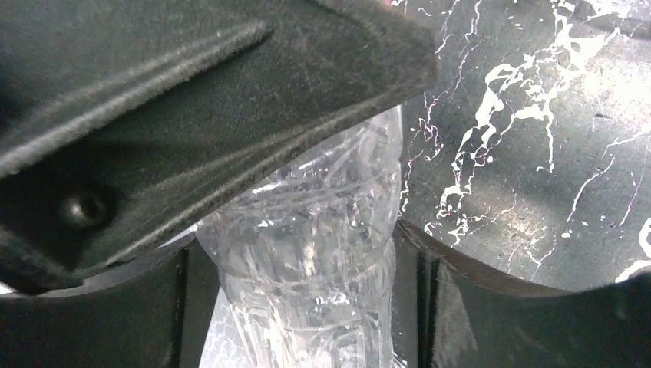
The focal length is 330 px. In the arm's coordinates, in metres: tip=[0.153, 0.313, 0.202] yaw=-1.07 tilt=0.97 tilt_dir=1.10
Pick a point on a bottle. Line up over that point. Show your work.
Bottle: pixel (297, 241)
Where the gripper would land: (307, 225)
Offset right in the picture ≈ 0.017 m, ignoring height (the point only appears left of the landing spot because of the viewpoint)
Offset up in the picture ≈ 0.001 m
Picture right, in the arm's axes = (cos(yaw), sin(yaw)) = (cos(-1.07), sin(-1.07)) = (0.480, -0.877)
Picture up, in the arm's axes = (-sin(yaw), cos(yaw)) = (0.877, 0.480)
Move = offset right * picture right + offset up * picture up = 0.017 * (0.480, -0.877) + 0.001 * (0.877, 0.480) = (0.009, -0.014) m
Target = tip + move = (0.153, 0.313) + (0.009, -0.014) = (0.162, 0.299) m
Distance to move = sqrt(0.009^2 + (-0.014)^2) = 0.017 m
Lined up before the move (within 0.02 m)? 0.017 < 0.02, so yes
